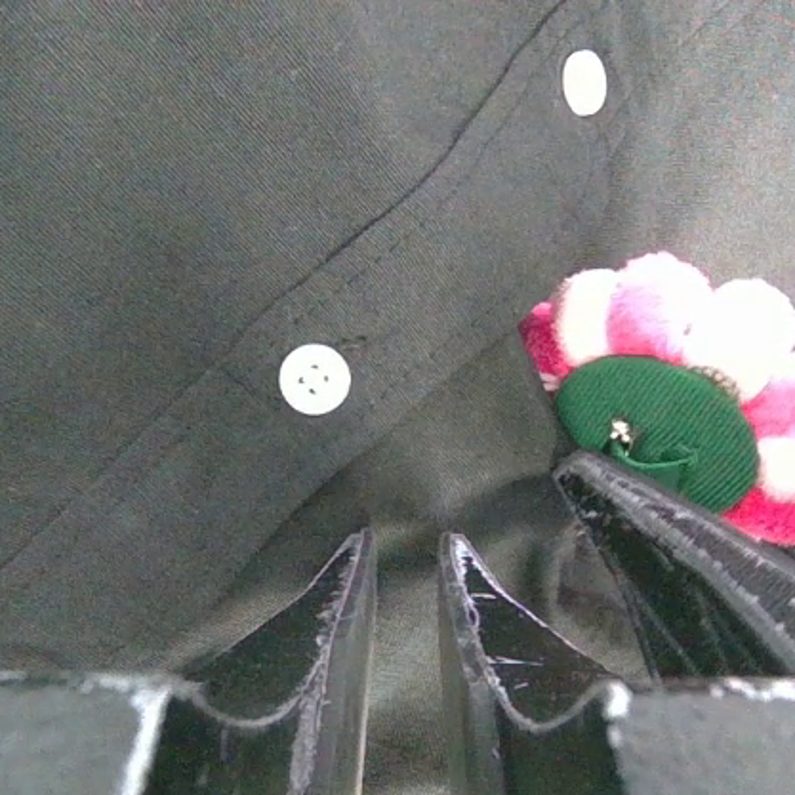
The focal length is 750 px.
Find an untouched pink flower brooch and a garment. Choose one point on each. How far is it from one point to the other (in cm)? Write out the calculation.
Untouched pink flower brooch: at (677, 376), depth ≈ 13.2 cm
Garment: at (84, 214), depth ≈ 9.9 cm
Offset across the image ≈ 9.3 cm
Depth offset = 13.2 − 9.9 = 3.3 cm
Distance = √(offset across the image² + depth offset²) = √(9.3² + 3.3²) = 9.9 cm
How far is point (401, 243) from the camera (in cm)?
12.7
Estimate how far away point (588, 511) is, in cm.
15.0
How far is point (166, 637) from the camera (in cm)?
12.5
